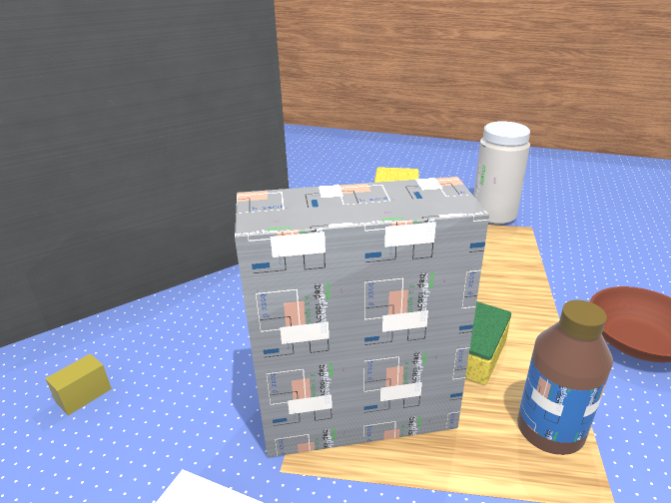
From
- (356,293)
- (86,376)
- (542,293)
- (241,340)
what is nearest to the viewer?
(356,293)

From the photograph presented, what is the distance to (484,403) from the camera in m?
0.453

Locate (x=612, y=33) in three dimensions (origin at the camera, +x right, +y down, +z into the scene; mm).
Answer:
(466, -367, 847)

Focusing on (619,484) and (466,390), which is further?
(466,390)

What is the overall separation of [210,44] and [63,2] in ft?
0.420

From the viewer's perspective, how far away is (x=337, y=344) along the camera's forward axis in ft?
1.191

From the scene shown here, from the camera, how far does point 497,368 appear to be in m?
0.488

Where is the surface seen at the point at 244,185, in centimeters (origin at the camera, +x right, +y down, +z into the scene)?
(-10.6, -7.7, 61.3)

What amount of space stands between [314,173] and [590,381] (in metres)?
0.619

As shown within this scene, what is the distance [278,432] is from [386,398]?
0.286 ft

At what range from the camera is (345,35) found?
98.7 centimetres

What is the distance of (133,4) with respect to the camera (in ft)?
1.546

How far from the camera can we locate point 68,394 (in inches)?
17.87

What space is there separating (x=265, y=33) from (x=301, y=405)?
0.381m

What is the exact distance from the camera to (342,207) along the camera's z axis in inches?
13.22

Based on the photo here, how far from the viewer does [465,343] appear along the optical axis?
38.0 cm

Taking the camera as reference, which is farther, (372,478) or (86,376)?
(86,376)
